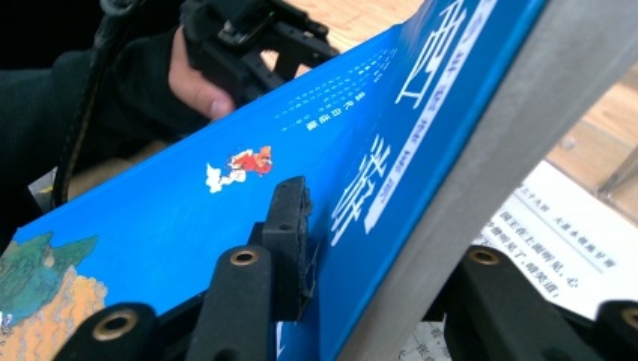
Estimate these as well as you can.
- Depth estimate for the point at (223, 236), please. Use millimetres. Answer in JSON.
- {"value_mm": 135}
- how far away is the blue book at (226, 187) from the camera in this shot
Use millimetres. Answer in JSON.
- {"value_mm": 155}
- Please tell me the depth of the point at (48, 280) as seen from the camera. Use millimetres. Answer in JSON.
- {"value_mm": 138}
- what is the distance from camera to the point at (154, 84) minus the distance to the point at (589, 309)
Use millimetres. Answer in JSON.
- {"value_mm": 66}
- Relative to the camera, is the point at (62, 330) farther off than the point at (557, 280)? Answer in JSON.
- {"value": false}
- Please report the distance between the lens and the point at (236, 221). Use millimetres. Answer in JSON.
- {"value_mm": 138}
- How far off is the point at (236, 221) from the point at (557, 280) in millimetres? Answer in JSON.
- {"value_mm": 182}
